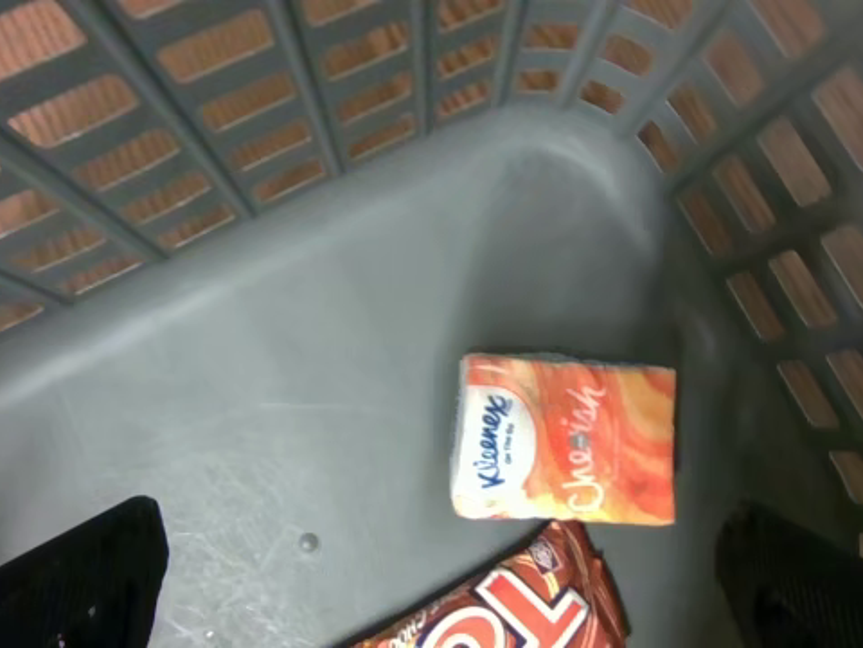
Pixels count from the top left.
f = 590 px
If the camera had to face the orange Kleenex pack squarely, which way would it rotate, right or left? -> right
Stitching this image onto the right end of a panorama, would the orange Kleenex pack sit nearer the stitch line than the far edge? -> no
